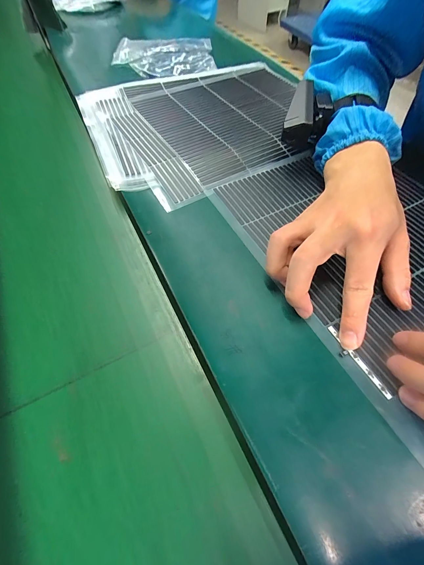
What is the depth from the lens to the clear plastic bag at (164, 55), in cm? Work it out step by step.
Opposite edges: (111, 61), (214, 62)
Actual size across the line of sight ~ 18.6 cm
Size in pixels = sqrt((214 - 111)**2 + (62 - 61)**2) = 103 px
Focal length ~ 260 px
Distance from the camera = focal length * actual size / size in pixels = 260 * 18.6 / 103 = 47.0 cm
